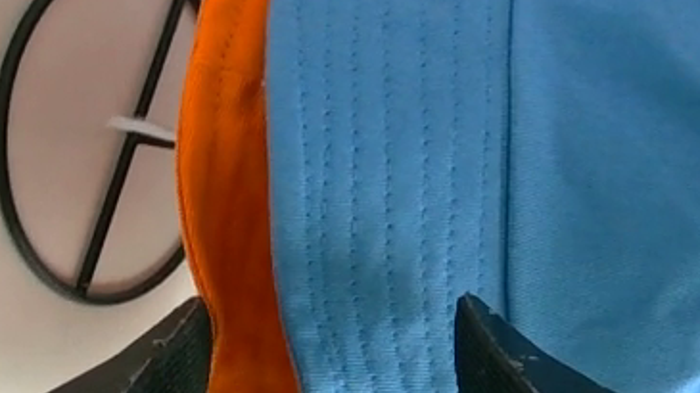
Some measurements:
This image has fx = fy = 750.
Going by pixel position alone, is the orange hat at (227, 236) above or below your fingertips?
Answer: above
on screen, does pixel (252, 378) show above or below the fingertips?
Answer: below
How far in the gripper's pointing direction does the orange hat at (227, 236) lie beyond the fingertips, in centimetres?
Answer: 1.3
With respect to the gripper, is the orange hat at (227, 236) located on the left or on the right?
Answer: left
